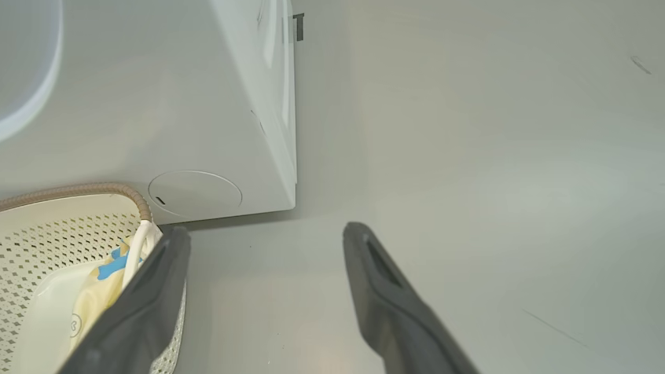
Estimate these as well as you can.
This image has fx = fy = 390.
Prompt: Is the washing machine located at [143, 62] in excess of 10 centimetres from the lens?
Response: Yes.

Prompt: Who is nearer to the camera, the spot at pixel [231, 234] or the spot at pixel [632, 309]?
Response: Looks like the spot at pixel [632, 309].

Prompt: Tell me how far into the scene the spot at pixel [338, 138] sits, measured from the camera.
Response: I'd say 56.1 centimetres.

